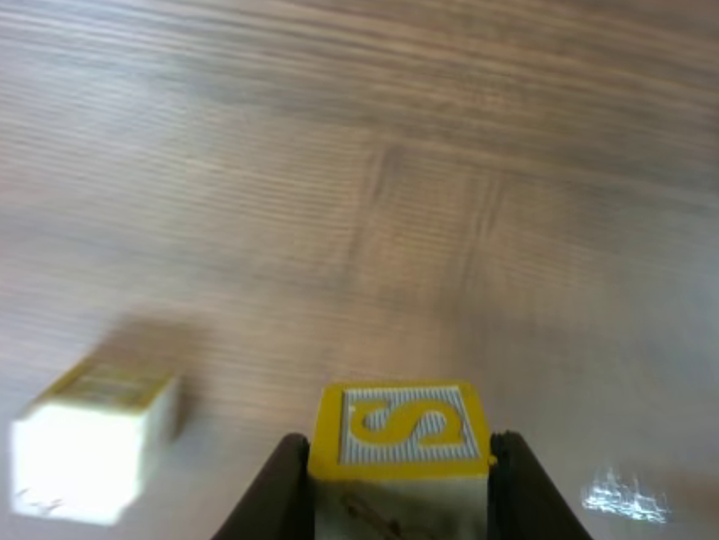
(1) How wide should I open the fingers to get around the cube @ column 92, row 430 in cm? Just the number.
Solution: 3.9
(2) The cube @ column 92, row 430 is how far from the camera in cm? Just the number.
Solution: 14.6
